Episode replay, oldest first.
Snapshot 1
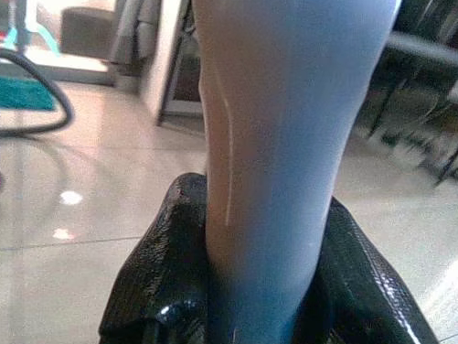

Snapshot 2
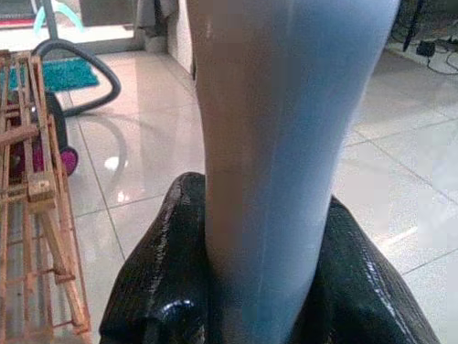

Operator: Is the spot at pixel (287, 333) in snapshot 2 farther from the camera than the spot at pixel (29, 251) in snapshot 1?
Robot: no
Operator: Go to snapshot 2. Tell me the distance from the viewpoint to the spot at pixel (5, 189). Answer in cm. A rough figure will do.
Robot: approx. 52 cm
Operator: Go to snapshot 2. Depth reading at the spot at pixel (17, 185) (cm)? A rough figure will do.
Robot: approx. 52 cm
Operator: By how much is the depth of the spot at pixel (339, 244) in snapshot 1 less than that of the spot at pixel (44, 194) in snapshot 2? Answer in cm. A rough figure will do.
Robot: 43 cm
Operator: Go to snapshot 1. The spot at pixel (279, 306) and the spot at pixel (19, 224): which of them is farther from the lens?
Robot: the spot at pixel (19, 224)
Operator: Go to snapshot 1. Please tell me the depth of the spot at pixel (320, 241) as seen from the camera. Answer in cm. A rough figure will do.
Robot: approx. 6 cm
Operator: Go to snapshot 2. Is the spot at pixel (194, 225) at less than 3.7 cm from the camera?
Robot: no
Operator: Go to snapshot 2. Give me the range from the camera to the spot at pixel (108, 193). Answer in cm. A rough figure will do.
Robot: approx. 113 cm
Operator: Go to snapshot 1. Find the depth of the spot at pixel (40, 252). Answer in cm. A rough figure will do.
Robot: approx. 91 cm
